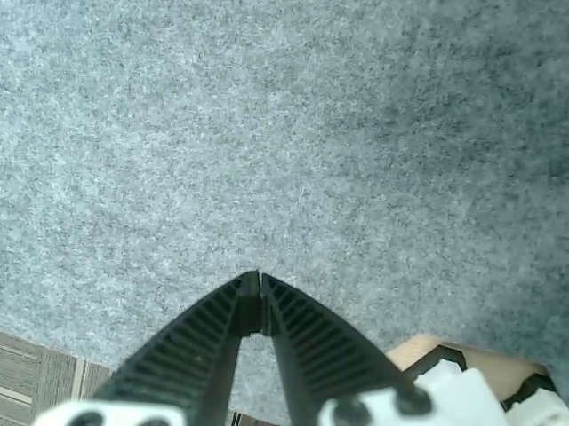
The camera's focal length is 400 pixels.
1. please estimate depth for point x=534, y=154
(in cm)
Around 19.9 centimeters.
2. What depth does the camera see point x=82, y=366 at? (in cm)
117.3 centimeters from the camera.
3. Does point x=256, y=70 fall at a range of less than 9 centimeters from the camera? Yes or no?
no
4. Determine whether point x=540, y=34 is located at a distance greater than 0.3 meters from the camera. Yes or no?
no
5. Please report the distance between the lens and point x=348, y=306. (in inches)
Roughly 9.1 inches.
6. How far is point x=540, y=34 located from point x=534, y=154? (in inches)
Approximately 2.2 inches.
